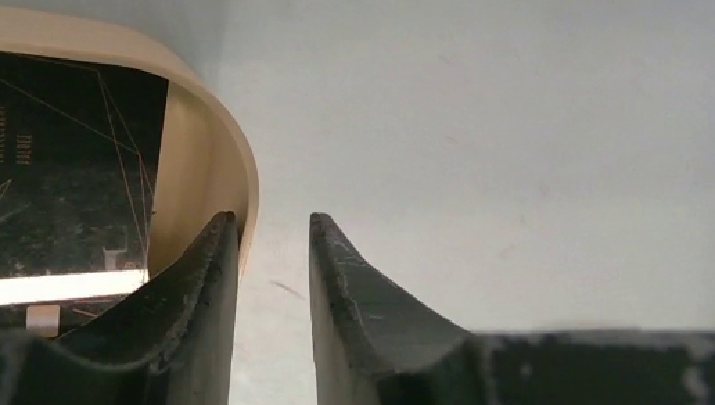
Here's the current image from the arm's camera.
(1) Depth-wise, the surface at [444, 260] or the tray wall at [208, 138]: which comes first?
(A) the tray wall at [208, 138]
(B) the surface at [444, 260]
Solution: A
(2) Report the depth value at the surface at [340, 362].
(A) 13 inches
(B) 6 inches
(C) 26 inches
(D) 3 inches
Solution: D
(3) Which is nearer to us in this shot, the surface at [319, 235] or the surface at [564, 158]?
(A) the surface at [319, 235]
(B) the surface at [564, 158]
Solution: A
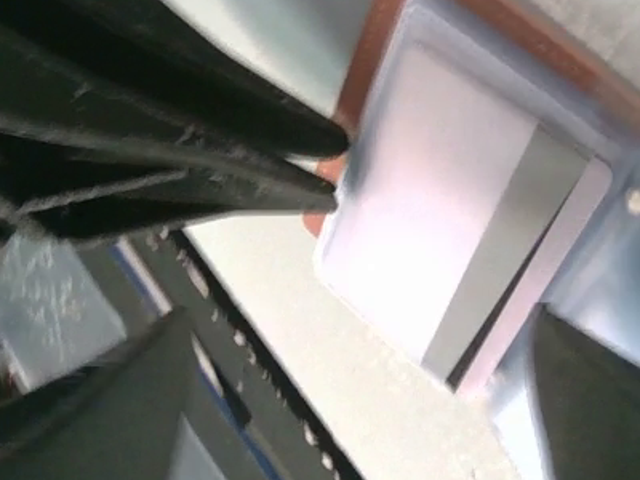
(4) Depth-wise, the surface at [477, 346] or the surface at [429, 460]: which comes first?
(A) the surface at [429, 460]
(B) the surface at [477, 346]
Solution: B
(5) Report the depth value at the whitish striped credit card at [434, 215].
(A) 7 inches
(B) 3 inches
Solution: A
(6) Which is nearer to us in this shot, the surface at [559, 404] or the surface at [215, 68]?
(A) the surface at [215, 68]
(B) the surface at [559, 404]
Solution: B
